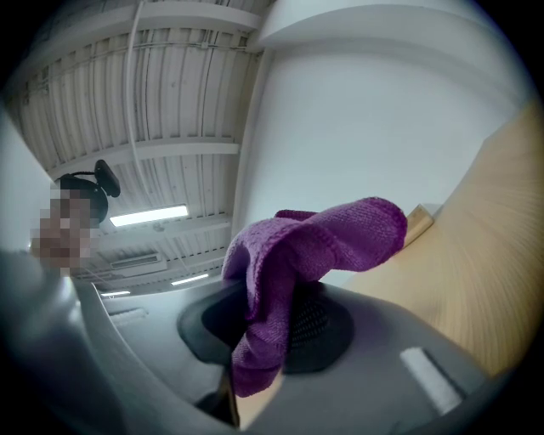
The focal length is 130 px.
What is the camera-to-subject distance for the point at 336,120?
2.077 ft

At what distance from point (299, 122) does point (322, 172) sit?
44.9 cm

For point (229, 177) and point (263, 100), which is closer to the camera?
point (263, 100)

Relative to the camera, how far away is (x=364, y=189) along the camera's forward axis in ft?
1.988

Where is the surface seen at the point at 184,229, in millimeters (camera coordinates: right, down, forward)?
(-1765, 332, 2311)

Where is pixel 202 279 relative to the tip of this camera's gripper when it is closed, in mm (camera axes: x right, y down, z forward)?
(-2263, 2128, 3604)

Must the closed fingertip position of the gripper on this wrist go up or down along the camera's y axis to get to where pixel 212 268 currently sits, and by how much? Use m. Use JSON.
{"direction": "down", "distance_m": 1.849}

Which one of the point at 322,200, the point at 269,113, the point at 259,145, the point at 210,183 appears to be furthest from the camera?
the point at 210,183

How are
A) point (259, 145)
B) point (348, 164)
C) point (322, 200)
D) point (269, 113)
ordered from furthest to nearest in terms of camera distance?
1. point (259, 145)
2. point (269, 113)
3. point (322, 200)
4. point (348, 164)

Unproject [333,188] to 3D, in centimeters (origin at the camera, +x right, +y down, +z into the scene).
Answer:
(40.7, -16.5, 78.4)

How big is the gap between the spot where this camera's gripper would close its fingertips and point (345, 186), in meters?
0.782

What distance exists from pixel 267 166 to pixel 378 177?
1081 mm

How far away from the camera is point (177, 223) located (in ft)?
7.627

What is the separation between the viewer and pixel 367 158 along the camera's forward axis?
0.551 m

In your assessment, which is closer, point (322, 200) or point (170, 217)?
point (322, 200)

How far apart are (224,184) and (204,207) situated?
0.661m

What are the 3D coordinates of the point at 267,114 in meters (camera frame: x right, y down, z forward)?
(-0.041, -1.059, 1.175)

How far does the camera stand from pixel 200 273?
12.404ft

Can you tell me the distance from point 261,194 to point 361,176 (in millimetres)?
1170

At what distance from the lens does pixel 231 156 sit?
191.6 centimetres

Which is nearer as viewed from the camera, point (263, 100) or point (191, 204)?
point (263, 100)

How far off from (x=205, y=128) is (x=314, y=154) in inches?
60.52

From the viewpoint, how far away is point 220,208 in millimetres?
2670

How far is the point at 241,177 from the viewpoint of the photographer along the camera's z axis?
1888 millimetres

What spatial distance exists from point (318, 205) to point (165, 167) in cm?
210.3

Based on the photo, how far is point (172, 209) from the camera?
1.481 metres

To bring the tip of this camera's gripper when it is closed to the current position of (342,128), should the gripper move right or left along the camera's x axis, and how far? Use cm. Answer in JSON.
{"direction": "right", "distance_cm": 42.8}
